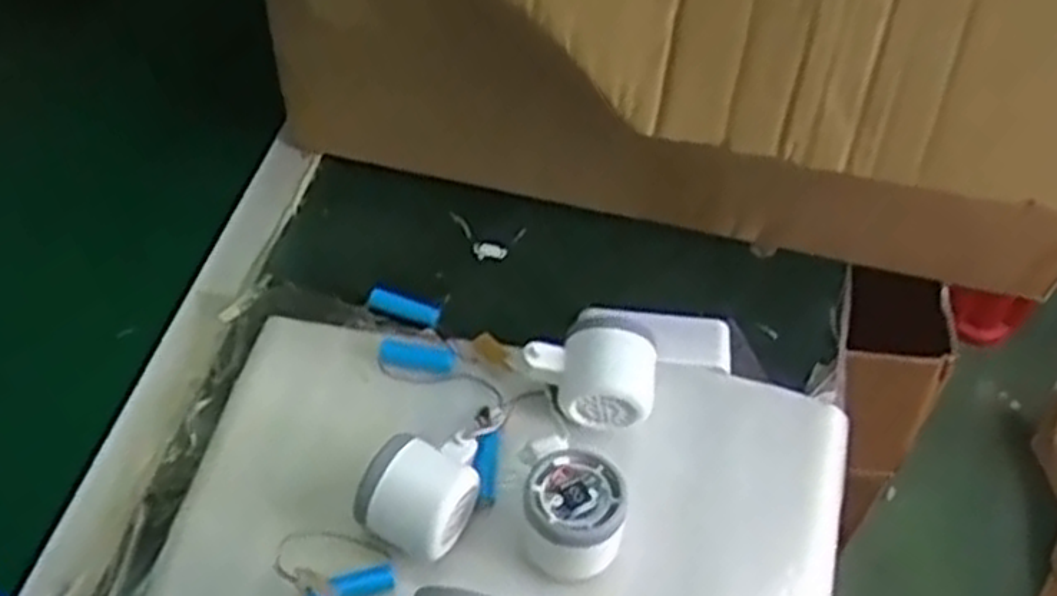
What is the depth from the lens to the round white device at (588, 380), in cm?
65.1
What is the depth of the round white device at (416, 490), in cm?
60.7
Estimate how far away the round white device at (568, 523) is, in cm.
59.7
